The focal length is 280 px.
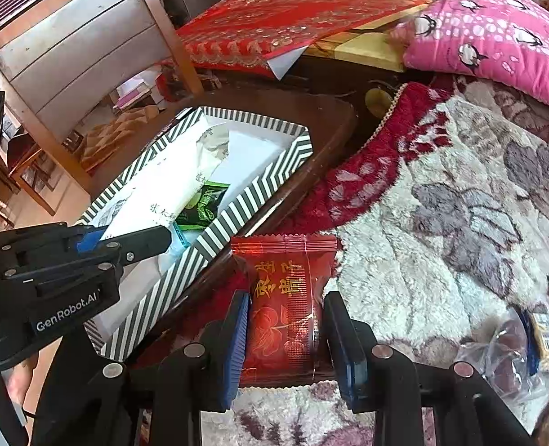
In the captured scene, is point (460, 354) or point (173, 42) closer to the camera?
point (460, 354)

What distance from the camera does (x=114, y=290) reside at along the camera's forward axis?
11.0 cm

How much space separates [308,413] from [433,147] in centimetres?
32.5

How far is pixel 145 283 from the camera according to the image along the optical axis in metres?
0.278

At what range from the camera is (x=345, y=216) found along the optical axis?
28.2 centimetres

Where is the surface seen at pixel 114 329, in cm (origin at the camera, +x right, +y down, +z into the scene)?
(-17.8, 11.7, 25.2)

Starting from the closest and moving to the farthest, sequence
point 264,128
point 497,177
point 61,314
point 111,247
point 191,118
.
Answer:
point 61,314
point 111,247
point 497,177
point 264,128
point 191,118

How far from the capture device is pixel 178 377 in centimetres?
6.2

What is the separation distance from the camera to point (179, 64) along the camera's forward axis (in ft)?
1.609

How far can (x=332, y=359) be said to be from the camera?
83 mm

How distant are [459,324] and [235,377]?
8.04 inches

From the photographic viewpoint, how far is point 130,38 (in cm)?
40.7

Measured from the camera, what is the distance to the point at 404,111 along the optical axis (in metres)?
0.350

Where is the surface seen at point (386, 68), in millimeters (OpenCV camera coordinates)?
(217, -306, 449)

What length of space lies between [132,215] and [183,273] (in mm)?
102

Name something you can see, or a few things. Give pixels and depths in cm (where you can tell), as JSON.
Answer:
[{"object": "pink penguin pillow", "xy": [527, 37]}, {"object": "red snack packet", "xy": [284, 307], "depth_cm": 10.3}, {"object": "floral blanket", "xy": [469, 204], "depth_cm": 24.6}]

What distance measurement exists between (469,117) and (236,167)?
33.6 centimetres
